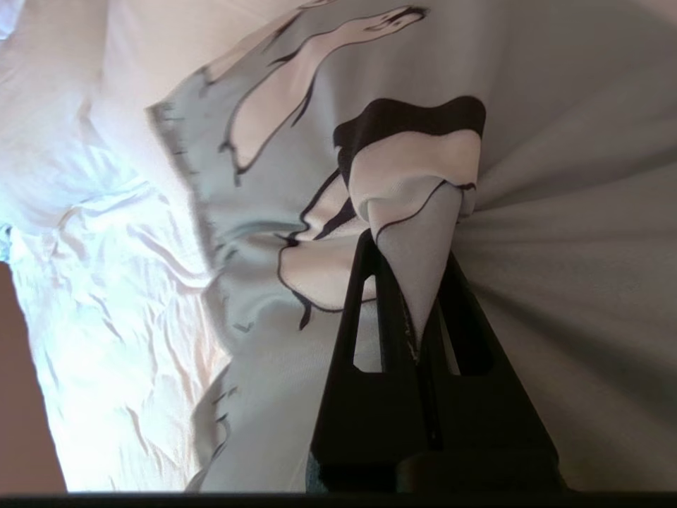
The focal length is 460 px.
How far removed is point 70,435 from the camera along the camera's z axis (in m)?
1.284

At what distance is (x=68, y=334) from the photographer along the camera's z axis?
1.294 m

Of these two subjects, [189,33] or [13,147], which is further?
[13,147]

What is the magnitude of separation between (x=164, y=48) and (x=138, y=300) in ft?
1.980

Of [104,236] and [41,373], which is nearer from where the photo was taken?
[104,236]

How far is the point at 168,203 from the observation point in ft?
3.241

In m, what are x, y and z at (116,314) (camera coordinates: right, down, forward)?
(-0.532, 0.145, 1.134)

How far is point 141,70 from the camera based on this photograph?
2.366 ft

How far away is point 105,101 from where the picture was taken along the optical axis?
83.9 centimetres

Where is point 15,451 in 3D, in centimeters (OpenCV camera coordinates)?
(-135.7, 83.2, 201.1)

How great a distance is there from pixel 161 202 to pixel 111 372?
0.462 metres

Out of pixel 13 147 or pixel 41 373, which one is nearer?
pixel 13 147

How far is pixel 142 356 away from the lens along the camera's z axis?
1066 mm

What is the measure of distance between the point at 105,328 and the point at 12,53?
63.3 centimetres

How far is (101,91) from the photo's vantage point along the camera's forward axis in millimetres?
845

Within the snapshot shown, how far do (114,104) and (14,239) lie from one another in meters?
0.970

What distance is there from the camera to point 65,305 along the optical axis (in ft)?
4.282

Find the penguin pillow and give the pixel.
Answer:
(622, 233)
